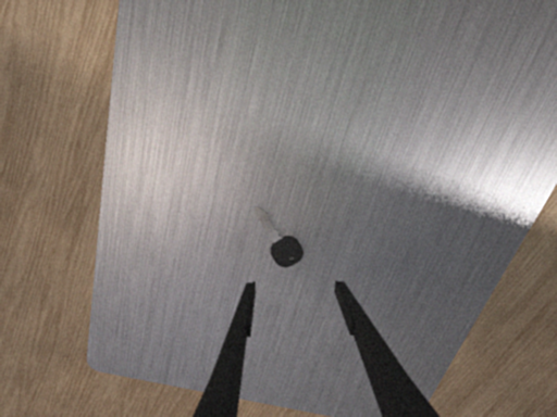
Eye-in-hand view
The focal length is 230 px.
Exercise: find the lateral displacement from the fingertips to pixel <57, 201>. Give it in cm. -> 18.0 to the left
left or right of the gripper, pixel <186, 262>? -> left
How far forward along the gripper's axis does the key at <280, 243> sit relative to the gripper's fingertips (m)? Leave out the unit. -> 0.049
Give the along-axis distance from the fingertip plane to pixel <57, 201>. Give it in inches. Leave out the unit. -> 2.2
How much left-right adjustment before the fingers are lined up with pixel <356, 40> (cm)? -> 4.3 to the right
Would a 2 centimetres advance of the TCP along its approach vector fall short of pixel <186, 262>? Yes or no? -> Yes.
